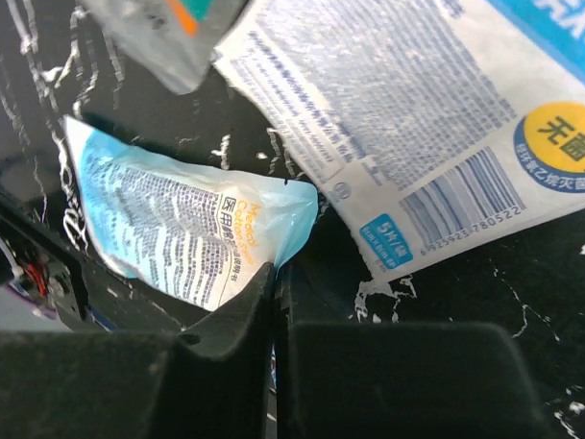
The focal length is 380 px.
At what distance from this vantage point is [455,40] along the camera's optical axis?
78 millimetres

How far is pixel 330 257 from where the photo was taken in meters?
0.148

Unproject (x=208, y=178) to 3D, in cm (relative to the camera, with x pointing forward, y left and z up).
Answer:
(15.6, 3.4, 1.7)

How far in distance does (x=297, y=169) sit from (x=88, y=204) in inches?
4.72

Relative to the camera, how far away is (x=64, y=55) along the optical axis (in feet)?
0.613

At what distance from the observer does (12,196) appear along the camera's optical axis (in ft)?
1.000

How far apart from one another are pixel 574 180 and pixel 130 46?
0.147 metres

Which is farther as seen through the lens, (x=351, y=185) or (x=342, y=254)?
(x=342, y=254)

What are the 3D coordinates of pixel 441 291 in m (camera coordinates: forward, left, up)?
(0.127, -0.051, -0.025)

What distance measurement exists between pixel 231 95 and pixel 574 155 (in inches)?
4.30

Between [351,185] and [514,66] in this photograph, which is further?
[351,185]

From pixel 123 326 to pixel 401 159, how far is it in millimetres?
282

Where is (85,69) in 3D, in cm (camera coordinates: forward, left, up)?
(18.3, 9.9, 7.2)

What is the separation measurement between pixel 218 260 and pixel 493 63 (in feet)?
0.388

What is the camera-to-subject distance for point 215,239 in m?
0.153

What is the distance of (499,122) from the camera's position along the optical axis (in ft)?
0.258

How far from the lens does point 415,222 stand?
101 millimetres

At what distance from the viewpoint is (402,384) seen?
3.1 cm

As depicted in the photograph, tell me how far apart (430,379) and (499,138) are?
0.218ft

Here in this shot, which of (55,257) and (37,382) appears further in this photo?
(55,257)

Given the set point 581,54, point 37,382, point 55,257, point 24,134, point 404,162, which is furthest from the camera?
point 55,257

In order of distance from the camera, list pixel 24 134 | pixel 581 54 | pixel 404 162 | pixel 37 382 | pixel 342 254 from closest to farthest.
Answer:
pixel 37 382 < pixel 581 54 < pixel 404 162 < pixel 342 254 < pixel 24 134

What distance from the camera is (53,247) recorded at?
0.303 m
